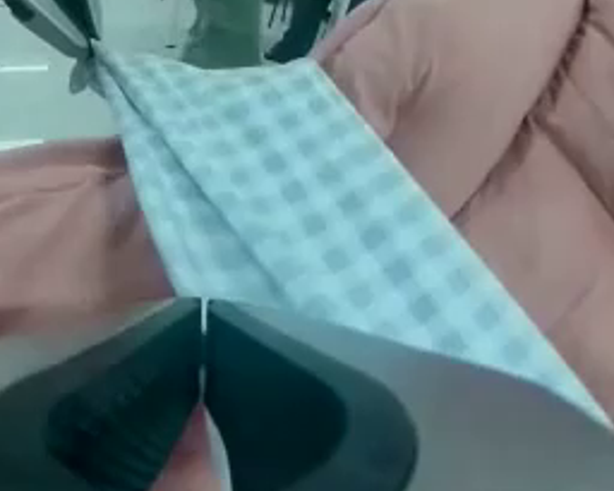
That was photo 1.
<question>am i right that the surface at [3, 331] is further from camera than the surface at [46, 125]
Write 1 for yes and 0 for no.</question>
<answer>0</answer>
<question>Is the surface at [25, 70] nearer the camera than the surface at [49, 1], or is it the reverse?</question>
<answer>Of the surface at [25, 70] and the surface at [49, 1], the camera is closer to the surface at [49, 1].</answer>
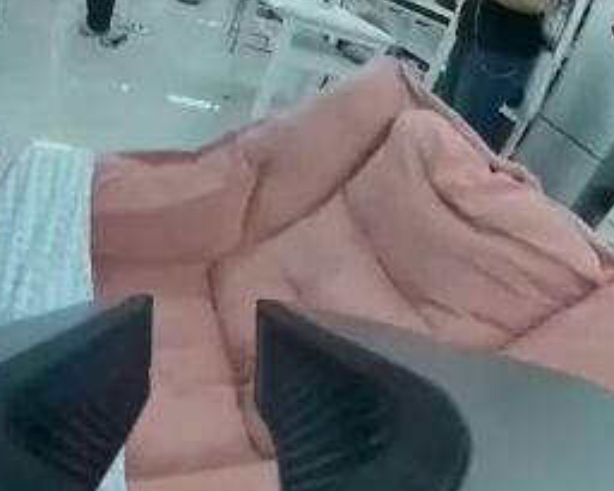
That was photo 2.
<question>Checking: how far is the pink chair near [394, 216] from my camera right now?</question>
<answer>The pink chair near [394, 216] has a depth from the camera of 21.5 inches.</answer>
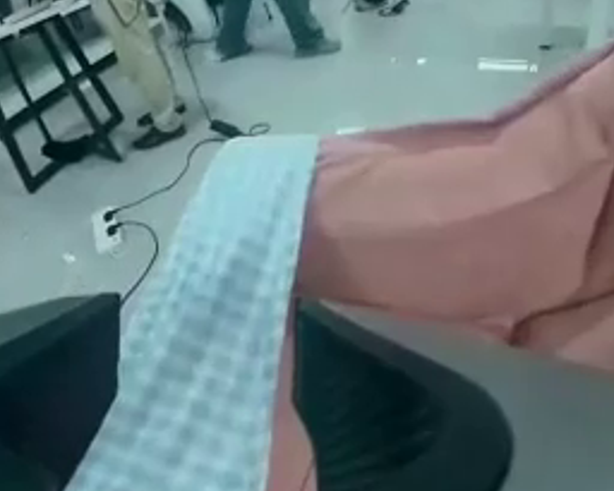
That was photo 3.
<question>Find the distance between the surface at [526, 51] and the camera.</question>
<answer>The surface at [526, 51] sits 61.9 inches from the camera.</answer>
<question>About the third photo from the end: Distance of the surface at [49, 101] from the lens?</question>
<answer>The depth of the surface at [49, 101] is 41.1 inches.</answer>
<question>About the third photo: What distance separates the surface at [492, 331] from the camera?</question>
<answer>Measured from the camera, the surface at [492, 331] is 16.0 inches away.</answer>
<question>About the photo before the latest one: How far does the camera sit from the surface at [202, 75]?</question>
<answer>By my estimate, the surface at [202, 75] is 90.5 inches from the camera.</answer>
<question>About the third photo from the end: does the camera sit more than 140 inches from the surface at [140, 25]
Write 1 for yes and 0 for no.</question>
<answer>0</answer>
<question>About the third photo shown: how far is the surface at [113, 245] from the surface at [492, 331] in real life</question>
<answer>The real-world distance between the surface at [492, 331] and the surface at [113, 245] is approximately 45.0 inches.</answer>
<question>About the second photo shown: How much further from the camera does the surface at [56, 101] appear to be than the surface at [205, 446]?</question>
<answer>From the camera, the surface at [56, 101] is more distant than the surface at [205, 446] by 38.7 inches.</answer>
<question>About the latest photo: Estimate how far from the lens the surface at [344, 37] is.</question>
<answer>The depth of the surface at [344, 37] is 79.3 inches.</answer>
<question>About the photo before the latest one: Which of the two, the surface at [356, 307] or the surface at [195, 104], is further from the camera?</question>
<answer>Comparing how far the surface at [356, 307] and the surface at [195, 104] are from the camera, the farther is the surface at [195, 104].</answer>
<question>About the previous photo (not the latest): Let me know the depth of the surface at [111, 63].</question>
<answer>The photo places the surface at [111, 63] at a depth of 75.7 inches.</answer>
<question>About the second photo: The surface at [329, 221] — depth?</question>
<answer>The surface at [329, 221] is at a depth of 24.2 inches.</answer>
